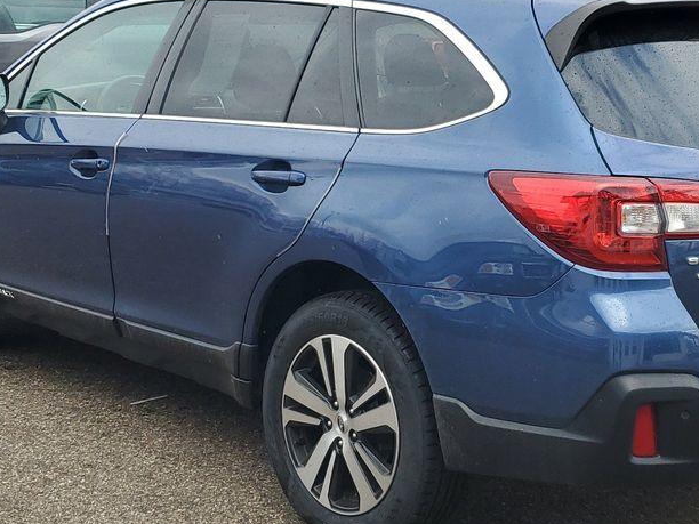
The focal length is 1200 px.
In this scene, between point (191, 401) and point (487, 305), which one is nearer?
point (487, 305)

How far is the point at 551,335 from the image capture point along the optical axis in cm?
299

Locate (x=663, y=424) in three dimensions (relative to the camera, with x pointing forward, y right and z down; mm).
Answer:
(2970, 781, 404)

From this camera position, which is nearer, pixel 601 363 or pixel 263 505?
pixel 601 363

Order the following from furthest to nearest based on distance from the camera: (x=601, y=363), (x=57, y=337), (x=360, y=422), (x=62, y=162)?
(x=57, y=337)
(x=62, y=162)
(x=360, y=422)
(x=601, y=363)

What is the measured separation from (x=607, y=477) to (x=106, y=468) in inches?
76.2

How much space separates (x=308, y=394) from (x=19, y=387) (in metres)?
1.98

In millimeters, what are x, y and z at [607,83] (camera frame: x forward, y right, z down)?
(3187, 692, -479)

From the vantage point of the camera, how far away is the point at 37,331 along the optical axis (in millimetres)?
6045

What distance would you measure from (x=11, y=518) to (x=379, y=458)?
3.98ft

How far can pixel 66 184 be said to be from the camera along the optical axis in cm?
456

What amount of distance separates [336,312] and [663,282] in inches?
38.8

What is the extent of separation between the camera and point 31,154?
4.77 m

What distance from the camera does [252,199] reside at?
375 centimetres

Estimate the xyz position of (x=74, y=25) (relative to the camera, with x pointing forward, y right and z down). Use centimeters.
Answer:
(491, -111, -96)

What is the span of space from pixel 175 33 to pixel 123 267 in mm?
870

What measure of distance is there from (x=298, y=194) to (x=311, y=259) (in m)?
0.21

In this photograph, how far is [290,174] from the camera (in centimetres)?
366

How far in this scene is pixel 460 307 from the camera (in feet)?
10.3

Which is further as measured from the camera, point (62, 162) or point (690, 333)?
point (62, 162)

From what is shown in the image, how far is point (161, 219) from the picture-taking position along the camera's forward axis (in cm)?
411

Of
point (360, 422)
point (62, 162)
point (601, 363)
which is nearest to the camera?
point (601, 363)

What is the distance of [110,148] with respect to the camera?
4374 millimetres
